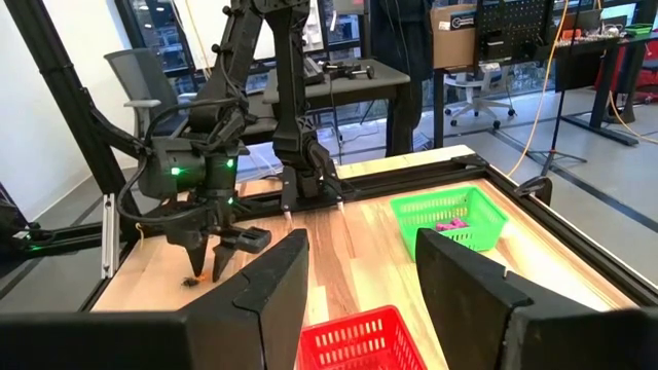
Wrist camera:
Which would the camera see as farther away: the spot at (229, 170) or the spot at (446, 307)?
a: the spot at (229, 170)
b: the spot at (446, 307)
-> a
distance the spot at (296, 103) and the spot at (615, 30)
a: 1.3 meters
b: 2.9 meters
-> b
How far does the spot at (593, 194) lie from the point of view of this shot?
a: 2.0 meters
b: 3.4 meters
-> a
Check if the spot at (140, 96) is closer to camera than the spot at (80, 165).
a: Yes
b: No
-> a
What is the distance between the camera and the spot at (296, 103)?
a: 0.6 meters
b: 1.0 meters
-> a
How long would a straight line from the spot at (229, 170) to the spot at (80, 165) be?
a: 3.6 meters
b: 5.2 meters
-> a
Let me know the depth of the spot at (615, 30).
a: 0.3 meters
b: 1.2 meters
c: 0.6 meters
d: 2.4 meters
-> d
